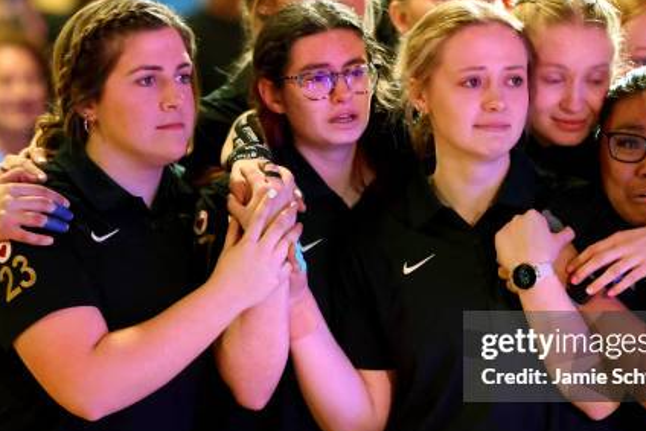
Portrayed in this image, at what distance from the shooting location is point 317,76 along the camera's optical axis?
17.0 ft

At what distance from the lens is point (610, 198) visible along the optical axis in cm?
526

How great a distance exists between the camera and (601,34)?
548 cm

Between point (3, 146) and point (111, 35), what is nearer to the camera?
point (111, 35)

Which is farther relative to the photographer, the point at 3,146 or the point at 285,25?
the point at 3,146

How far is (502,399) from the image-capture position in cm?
483

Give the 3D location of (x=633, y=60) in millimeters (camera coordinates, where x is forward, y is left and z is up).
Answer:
(6024, -683, 342)

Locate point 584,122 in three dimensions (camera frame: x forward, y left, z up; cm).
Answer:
(540, -52, 18)

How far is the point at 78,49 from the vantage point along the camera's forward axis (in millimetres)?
4980

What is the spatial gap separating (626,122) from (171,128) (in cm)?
89

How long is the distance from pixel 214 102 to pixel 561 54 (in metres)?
0.91

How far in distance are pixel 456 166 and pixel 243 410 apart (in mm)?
622

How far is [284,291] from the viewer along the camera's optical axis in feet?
15.9

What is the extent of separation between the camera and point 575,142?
544cm

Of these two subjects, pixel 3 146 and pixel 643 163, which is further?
pixel 3 146

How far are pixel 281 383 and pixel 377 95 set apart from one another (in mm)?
683

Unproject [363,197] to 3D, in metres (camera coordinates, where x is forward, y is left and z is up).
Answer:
(5.34, -0.08, 0.04)

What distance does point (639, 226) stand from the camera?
5.17 metres

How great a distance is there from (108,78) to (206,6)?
692 centimetres

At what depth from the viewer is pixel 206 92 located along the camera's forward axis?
9243 mm

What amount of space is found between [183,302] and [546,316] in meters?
0.63
